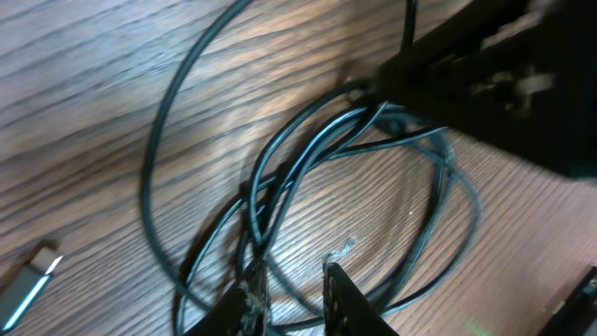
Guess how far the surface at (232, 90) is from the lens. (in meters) 0.140 metres
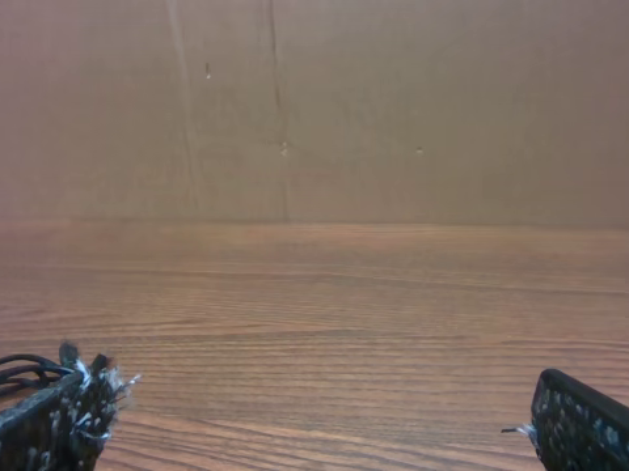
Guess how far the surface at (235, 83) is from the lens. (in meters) 0.595 metres
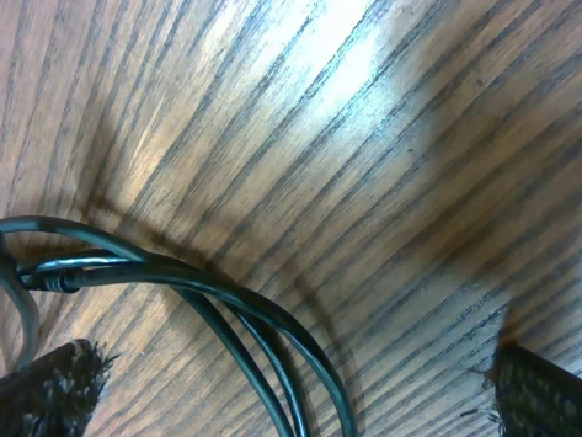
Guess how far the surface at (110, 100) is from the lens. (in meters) 0.102 metres
